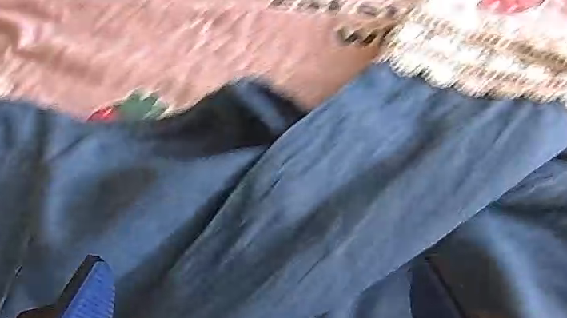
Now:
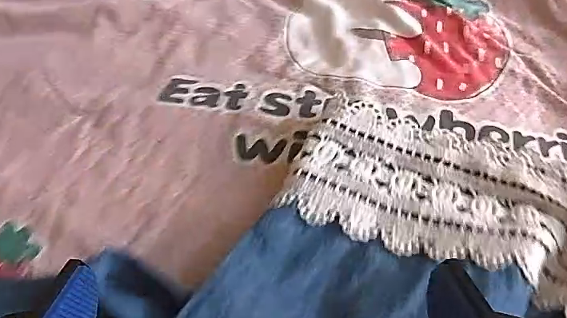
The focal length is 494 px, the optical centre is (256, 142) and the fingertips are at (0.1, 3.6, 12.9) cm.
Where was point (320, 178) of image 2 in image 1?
[407, 47]
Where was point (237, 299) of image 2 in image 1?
[352, 111]
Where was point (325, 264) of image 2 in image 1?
[417, 99]
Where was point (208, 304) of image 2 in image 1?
[329, 112]
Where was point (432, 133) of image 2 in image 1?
[491, 25]
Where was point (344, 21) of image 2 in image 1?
out of view
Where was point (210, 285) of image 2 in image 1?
[329, 103]
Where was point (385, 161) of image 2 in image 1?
[456, 40]
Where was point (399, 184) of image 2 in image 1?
[468, 54]
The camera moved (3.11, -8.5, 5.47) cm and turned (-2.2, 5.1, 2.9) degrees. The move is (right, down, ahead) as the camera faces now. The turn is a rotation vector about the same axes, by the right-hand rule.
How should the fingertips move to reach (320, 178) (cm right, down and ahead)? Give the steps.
In image 1: (407, 47)
Lens distortion: small
Corrected for the turn = (407, 47) rotated by (2.2, -5.1, -2.9) degrees = (356, 23)
Shift in y = 23 - 178 = -155 px
Pixels from centre = 23 - 142 = -119 px
Depth = (focal length · move down - pixels from centre · move ahead) / shift = (494 · (-8.5) - (-119) · 5.47) / (-155) = (-4199 - (-650.93)) / (-155) = -3548.07 / (-155) = 22.9 cm
Right of the camera = (x - centre x) · depth / focal length = (320 - 256) · 22.9 / 494 = 3.0 cm
Down from the camera = (y - centre y) · depth / focal length = (178 - 142) · 22.9 / 494 = 1.7 cm
Offset = (right, down, depth) - fingertips = (3.0, 1.7, 22.9) - (0.1, 3.6, 12.9) = (2.9, -1.9, 10.0) cm
If I closed now, would that point be between the fingertips? no
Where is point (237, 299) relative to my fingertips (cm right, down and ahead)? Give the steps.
In image 1: (352, 111)
Lens distortion: small
Corrected for the turn = (352, 111) rotated by (2.2, -5.1, -2.9) degrees = (305, 89)
Shift in y = 89 - 299 = -210 px
Pixels from centre = 89 - 142 = -53 px
Depth = (focal length · move down - pixels from centre · move ahead) / shift = (494 · (-8.5) - (-53) · 5.47) / (-210) = (-4199 - (-289.91)) / (-210) = -3909.09 / (-210) = 18.6 cm
Right of the camera ≈ -0.8 cm
Down from the camera ≈ 6.1 cm
Offset = (right, down, depth) - fingertips = (-0.8, 6.1, 18.6) - (0.1, 3.6, 12.9) = (-0.9, 2.5, 5.7) cm
If I closed now, would that point be between the fingertips? no
